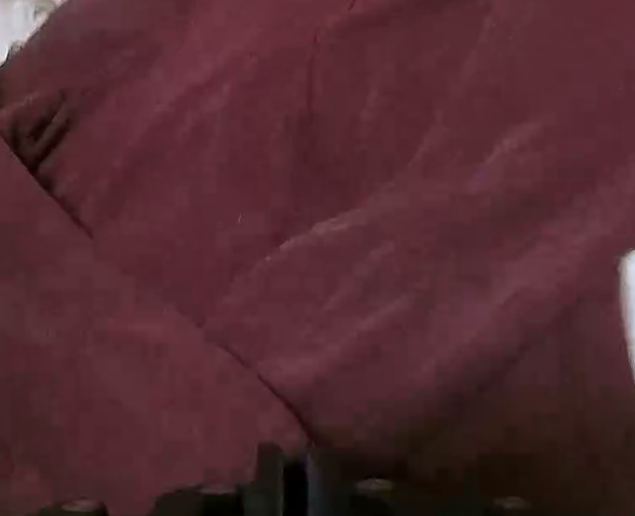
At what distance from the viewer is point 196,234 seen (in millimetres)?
293

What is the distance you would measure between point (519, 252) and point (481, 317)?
2.8cm

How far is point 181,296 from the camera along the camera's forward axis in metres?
0.27

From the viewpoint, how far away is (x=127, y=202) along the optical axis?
32.7 centimetres

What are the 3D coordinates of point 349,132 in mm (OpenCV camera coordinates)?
(15, -56, 281)

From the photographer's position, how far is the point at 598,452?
164mm

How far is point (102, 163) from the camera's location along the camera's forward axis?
355mm

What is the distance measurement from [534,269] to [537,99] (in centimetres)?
7.7

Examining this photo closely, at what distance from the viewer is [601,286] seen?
0.20 metres

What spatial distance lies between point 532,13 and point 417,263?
0.13 meters

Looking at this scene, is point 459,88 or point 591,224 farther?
point 459,88

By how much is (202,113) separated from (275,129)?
0.05m

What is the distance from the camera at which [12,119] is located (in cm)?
40.0

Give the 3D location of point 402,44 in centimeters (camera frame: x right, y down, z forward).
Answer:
(4.1, -10.3, 29.4)

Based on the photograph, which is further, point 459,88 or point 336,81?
point 336,81

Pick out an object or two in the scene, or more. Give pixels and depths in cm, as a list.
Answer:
- maroon fabric garment (329, 160): 28.3 cm

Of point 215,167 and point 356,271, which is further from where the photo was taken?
point 215,167

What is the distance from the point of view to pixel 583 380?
0.18 metres
